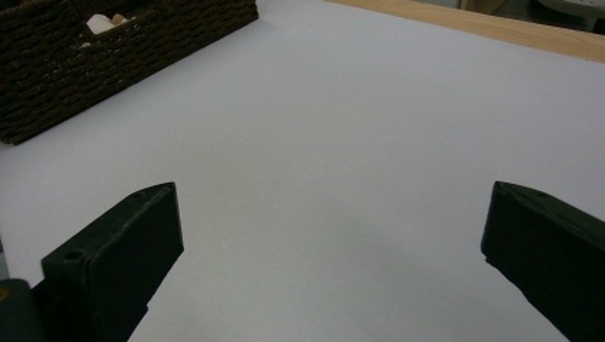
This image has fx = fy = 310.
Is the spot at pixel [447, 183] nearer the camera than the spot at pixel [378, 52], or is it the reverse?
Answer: the spot at pixel [447, 183]
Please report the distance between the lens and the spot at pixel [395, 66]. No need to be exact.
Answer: 34 centimeters
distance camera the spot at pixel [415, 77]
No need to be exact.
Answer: 33 centimeters
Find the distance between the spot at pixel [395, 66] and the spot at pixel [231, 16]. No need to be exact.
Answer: 26 centimeters
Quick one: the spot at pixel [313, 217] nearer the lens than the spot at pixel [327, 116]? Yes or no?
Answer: yes
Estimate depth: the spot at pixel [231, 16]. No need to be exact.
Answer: 46 centimeters
